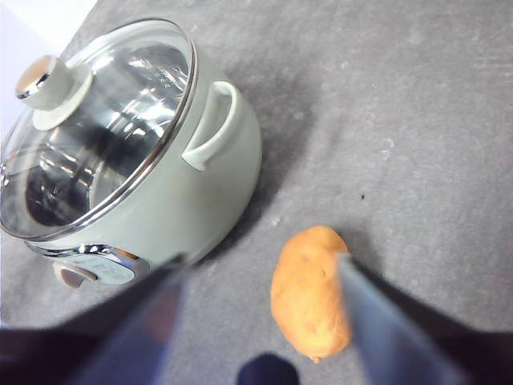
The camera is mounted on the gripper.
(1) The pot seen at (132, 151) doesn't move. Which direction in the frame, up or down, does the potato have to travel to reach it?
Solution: up
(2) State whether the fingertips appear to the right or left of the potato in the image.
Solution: left
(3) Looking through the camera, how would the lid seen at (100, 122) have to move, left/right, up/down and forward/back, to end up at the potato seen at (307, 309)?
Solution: 220 mm right; 161 mm down; 179 mm back
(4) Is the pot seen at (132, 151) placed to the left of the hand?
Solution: yes
